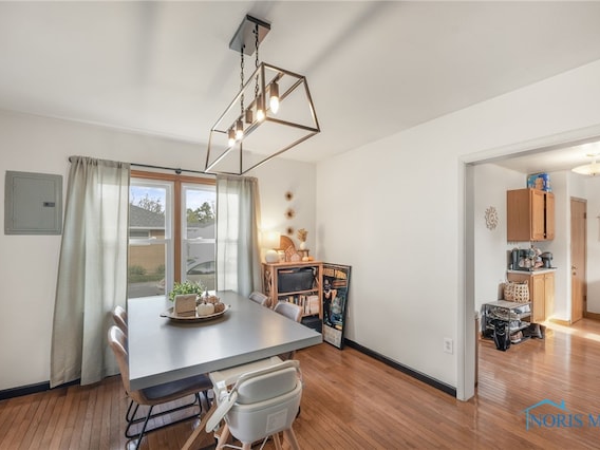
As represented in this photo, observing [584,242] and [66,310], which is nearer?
[66,310]

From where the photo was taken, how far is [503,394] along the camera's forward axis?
2.65 metres

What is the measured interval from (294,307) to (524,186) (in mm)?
4712

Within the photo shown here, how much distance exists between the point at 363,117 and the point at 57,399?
148 inches

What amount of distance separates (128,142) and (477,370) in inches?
169

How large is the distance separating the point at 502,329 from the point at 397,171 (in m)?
2.55

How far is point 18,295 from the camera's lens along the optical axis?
2.62m

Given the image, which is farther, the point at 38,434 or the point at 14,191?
the point at 14,191

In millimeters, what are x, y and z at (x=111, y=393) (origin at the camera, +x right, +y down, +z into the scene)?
(-1740, 1555, 2684)

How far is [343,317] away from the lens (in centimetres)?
375

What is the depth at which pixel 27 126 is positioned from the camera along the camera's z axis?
267cm

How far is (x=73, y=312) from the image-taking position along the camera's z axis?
273 cm

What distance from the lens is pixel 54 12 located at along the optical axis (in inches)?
55.9

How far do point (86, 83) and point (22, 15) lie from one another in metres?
0.69

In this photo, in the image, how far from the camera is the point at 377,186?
344 cm

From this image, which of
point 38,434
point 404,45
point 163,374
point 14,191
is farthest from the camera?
point 14,191

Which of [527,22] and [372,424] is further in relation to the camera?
[372,424]

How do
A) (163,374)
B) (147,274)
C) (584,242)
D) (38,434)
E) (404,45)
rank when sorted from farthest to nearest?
(584,242) → (147,274) → (38,434) → (404,45) → (163,374)

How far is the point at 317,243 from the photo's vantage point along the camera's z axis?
175 inches

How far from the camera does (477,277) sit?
13.5ft

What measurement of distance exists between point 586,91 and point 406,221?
5.35 feet

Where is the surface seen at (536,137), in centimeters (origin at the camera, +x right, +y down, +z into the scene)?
(168, -62, 207)

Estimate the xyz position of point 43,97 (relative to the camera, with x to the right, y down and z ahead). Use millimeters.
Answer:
(-2054, -1021, 2332)
